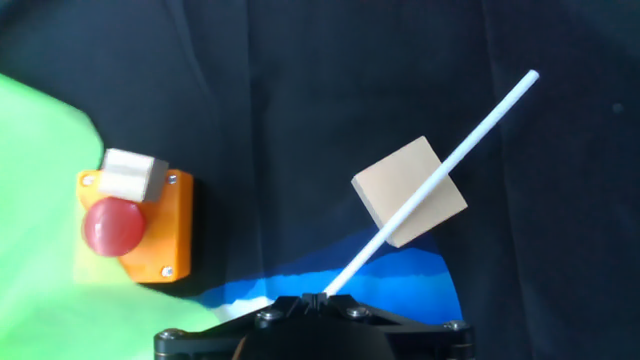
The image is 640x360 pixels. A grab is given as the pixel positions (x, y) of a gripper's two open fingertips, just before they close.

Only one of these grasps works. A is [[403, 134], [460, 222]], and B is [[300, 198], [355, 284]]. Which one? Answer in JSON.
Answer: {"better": "A", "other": "off_balance"}

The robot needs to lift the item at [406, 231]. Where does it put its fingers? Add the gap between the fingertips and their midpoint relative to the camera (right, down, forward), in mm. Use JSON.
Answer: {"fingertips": [[396, 135], [453, 229]], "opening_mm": 82, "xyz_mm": [77, 5, 341]}

